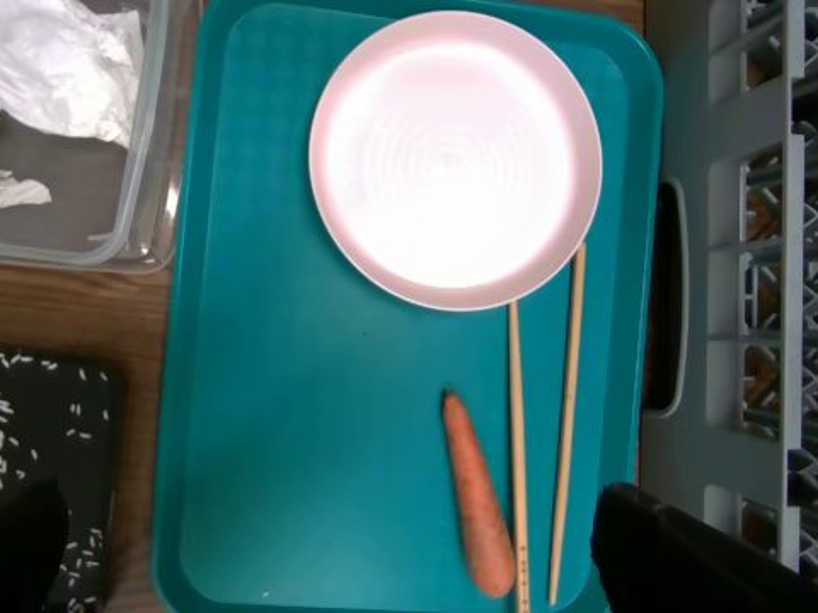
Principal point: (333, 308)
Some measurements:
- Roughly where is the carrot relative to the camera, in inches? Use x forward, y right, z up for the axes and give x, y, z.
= 13.2, 3.7, -5.7
